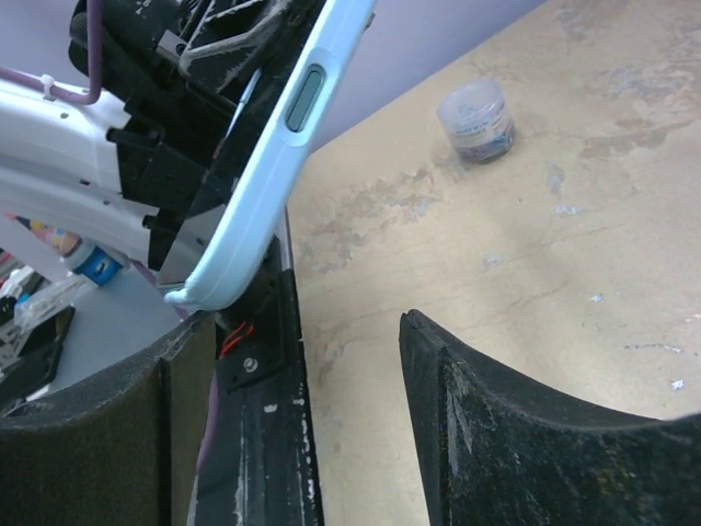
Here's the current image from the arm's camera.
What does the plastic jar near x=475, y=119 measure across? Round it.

About 6 cm.

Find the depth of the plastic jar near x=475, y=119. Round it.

About 42 cm.

